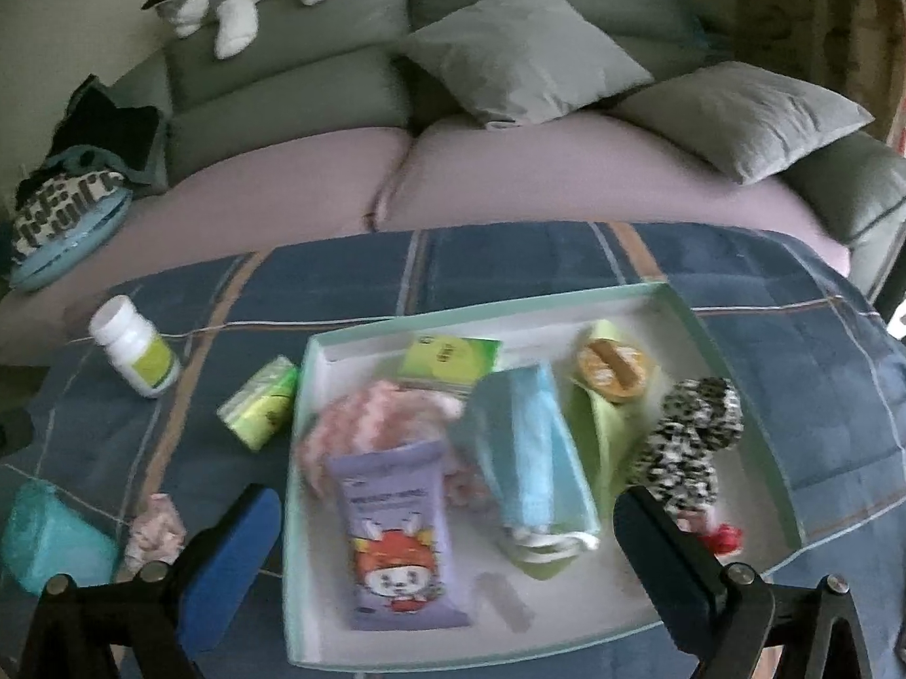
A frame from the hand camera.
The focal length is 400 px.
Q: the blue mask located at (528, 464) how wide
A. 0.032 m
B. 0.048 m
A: B
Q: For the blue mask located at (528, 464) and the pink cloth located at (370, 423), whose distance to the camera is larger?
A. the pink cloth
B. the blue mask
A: A
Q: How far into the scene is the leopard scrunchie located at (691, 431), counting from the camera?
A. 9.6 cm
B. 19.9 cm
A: B
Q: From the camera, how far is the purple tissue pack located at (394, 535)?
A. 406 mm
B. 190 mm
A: B
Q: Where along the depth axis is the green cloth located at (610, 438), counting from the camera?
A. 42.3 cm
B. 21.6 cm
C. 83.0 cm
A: B
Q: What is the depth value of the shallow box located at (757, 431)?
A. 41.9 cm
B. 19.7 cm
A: B
